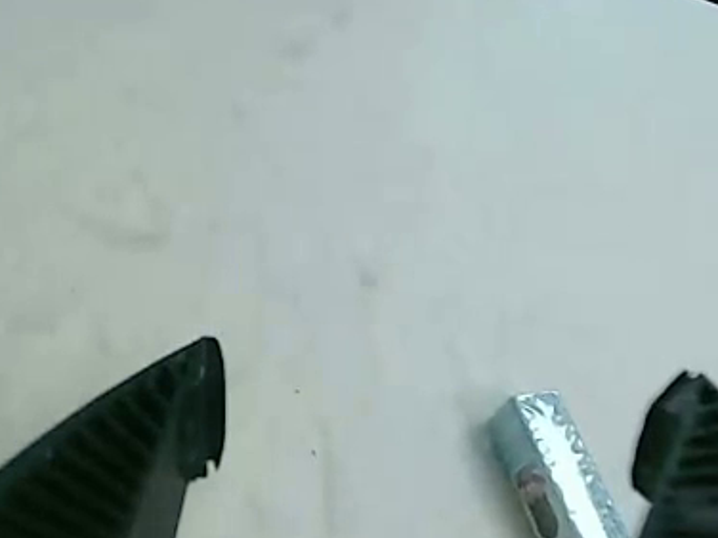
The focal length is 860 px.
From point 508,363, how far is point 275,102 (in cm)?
11.4

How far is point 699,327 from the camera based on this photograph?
29.9 cm

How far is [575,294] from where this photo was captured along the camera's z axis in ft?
0.940

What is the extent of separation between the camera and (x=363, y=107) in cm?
30.1

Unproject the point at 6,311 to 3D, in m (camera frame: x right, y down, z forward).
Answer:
(-0.089, 0.011, 0.212)

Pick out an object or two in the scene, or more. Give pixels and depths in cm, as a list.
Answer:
- wrapped block (552, 521): 22.4 cm

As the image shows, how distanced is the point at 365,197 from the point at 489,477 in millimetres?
95

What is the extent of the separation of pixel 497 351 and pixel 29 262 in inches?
5.38

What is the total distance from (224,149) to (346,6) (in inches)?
3.82

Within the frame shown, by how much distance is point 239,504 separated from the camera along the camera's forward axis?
20.7 centimetres

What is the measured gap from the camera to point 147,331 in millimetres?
223

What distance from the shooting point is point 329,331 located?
9.61 inches

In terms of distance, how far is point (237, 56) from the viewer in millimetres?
293

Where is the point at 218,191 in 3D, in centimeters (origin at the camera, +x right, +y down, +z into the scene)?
(-4.2, -2.3, 25.7)

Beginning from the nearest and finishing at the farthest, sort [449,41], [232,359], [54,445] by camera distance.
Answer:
[54,445]
[232,359]
[449,41]

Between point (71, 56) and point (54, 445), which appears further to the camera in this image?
point (71, 56)

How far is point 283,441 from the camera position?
22.0 cm
